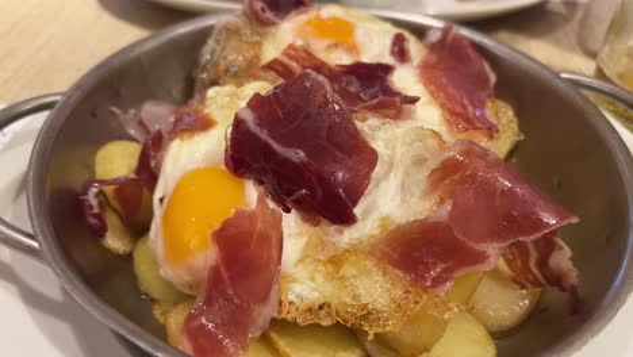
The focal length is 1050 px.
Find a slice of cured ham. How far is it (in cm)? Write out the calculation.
Location: (480, 225)
Endpoints: (396, 227), (572, 222)
Apparent span = √((572 - 396)² + (227 - 222)²) = 176 px
Physical span ≈ 6.9 cm
Distance = focal length · physical span / apparent span = 1050 · 6.9 / 176 = 41.2 cm
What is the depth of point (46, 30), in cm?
63.7
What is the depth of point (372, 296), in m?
0.40
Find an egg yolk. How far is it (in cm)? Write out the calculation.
Location: (199, 211)
Endpoints: (165, 260), (227, 172)
Apparent span = √((227 - 165)² + (260 - 172)²) = 108 px
Physical span ≈ 4.2 cm
Distance = focal length · physical span / apparent span = 1050 · 4.2 / 108 = 40.8 cm
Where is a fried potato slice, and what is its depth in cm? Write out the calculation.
Location: (118, 168)
Endpoints: (108, 142), (142, 231)
Apparent span = √((142 - 108)² + (231 - 142)²) = 95 px
Physical span ≈ 4.4 cm
Distance = focal length · physical span / apparent span = 1050 · 4.4 / 95 = 48.6 cm
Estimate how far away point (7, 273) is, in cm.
44.0
